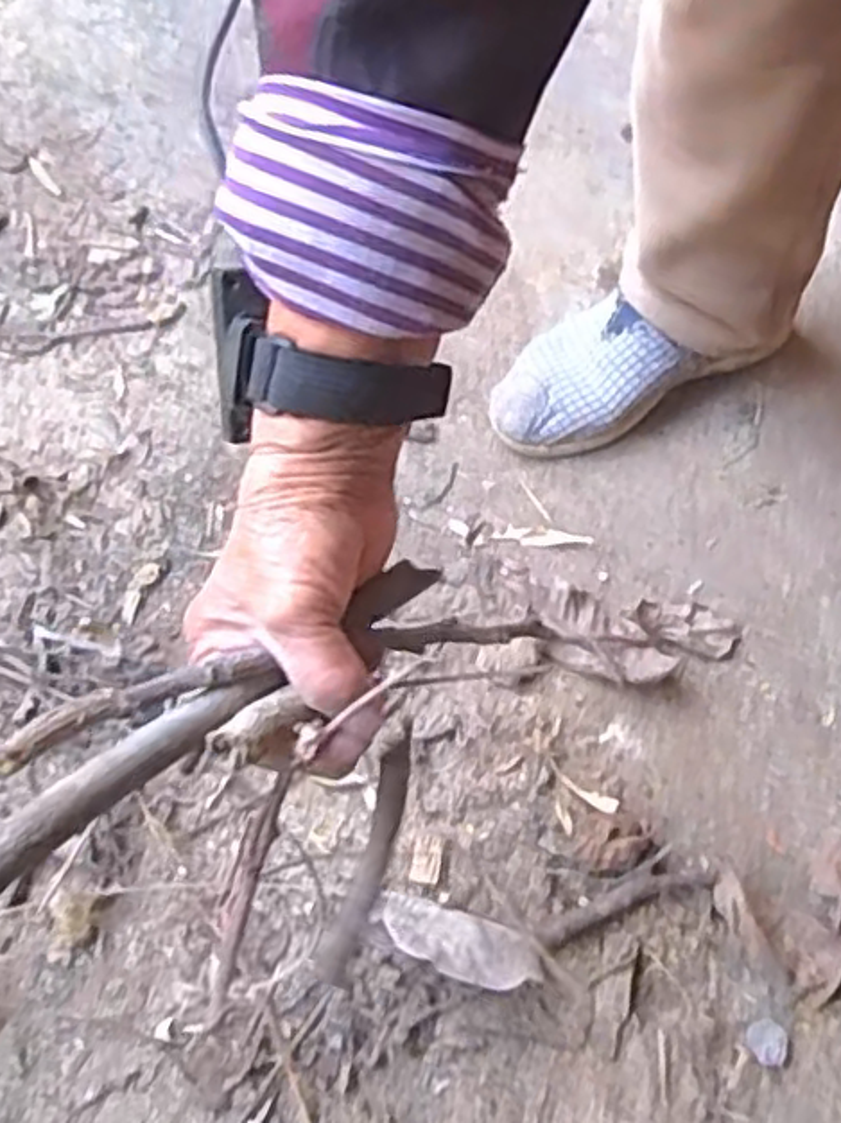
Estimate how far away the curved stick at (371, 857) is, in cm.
42.2
